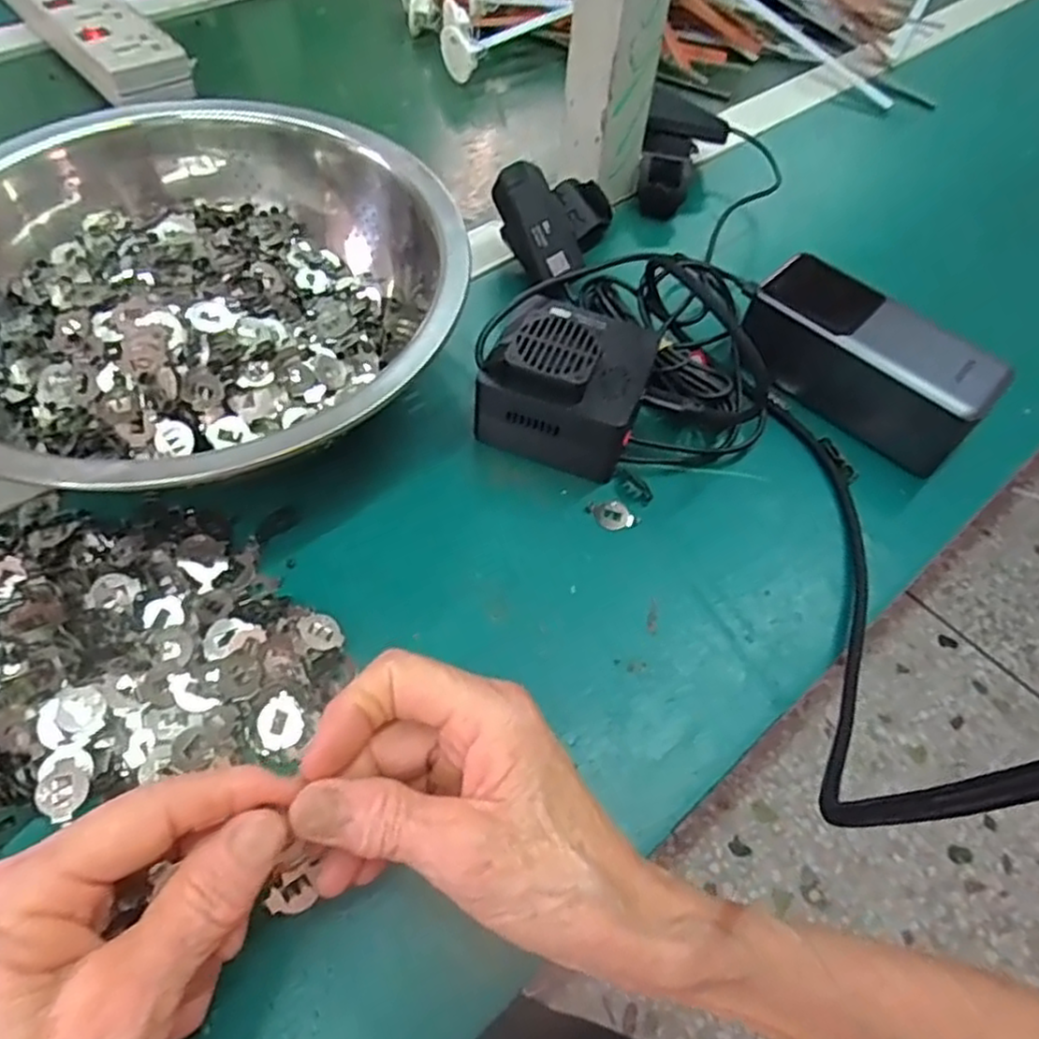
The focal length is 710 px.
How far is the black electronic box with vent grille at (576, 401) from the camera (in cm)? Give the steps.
Edge pixels: (484, 358), (637, 412)
Real size ~ 8.3 cm
Size in the image = sqrt((637 - 484)**2 + (412 - 358)**2) = 162 px
Distance from the camera = focal length * real size / size in the image = 710 * 8.3 / 162 = 36.4 cm
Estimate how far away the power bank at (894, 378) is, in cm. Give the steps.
Edge pixels: (756, 292), (973, 428)
Real size ~ 13.8 cm
Size in the image = sqrt((973 - 756)**2 + (428 - 292)**2) = 256 px
Distance from the camera = focal length * real size / size in the image = 710 * 13.8 / 256 = 38.3 cm
